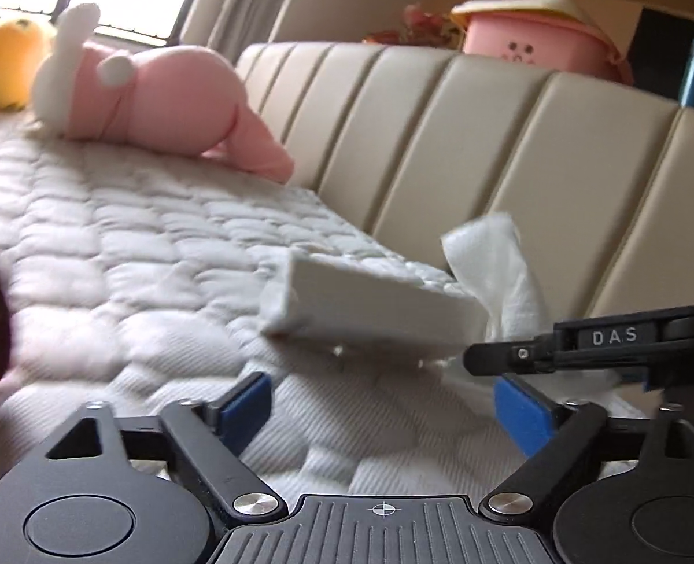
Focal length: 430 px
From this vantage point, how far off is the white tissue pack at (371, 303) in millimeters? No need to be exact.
238 mm
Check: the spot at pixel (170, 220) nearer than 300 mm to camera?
no
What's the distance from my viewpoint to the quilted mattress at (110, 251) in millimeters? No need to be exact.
312 mm
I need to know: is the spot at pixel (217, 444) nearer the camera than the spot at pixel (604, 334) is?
yes
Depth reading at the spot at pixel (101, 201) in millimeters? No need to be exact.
401 mm
